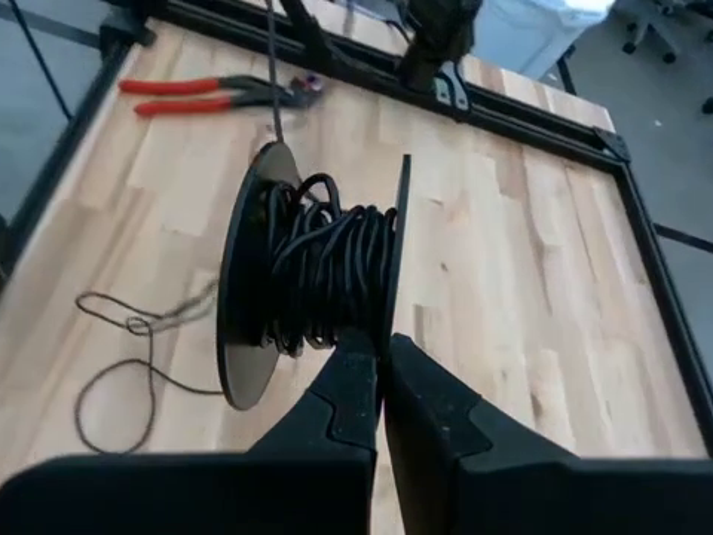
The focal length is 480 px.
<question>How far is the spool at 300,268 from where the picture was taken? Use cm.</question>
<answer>12</answer>
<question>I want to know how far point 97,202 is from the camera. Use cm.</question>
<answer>44</answer>
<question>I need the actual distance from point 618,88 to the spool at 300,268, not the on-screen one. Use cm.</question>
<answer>320</answer>
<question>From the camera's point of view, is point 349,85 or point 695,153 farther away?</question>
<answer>point 695,153</answer>
